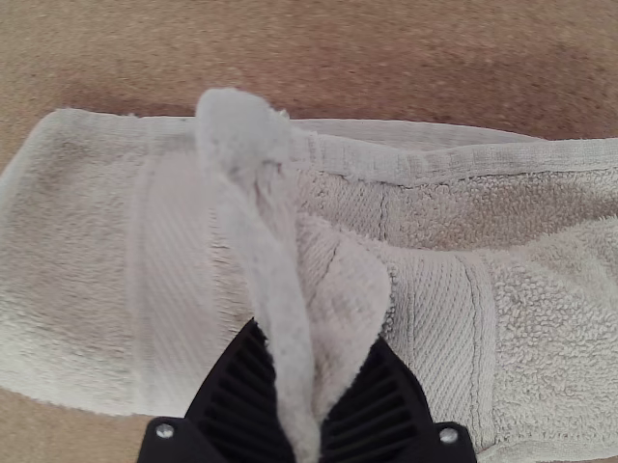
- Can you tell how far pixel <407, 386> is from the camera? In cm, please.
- approx. 10.6 cm
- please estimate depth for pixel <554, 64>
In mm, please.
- approx. 174 mm
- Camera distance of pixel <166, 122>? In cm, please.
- approx. 17.2 cm
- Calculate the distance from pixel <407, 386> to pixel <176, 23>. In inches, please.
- approx. 5.9 in
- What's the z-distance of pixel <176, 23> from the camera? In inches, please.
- approx. 6.9 in
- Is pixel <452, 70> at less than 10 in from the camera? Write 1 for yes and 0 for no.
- 1
